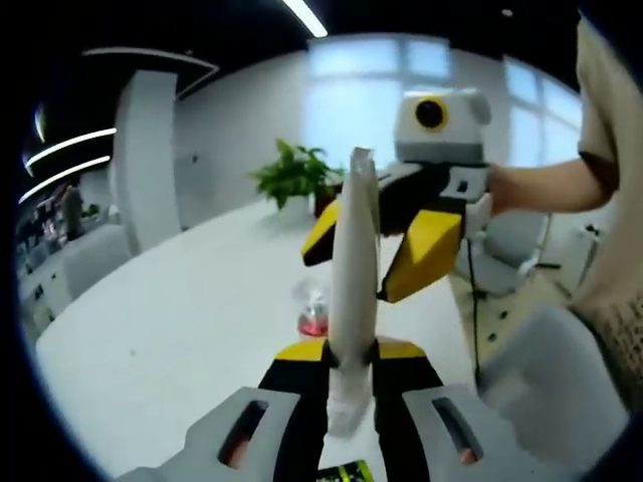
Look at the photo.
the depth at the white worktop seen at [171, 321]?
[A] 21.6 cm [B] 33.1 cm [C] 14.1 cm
B
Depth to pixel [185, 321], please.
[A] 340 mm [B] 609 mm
A
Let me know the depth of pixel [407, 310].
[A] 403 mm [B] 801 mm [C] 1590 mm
A
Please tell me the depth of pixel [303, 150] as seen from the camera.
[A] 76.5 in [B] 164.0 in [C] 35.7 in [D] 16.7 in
C
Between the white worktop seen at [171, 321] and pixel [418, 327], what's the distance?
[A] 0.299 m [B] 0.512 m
B
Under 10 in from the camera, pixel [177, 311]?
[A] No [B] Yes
A
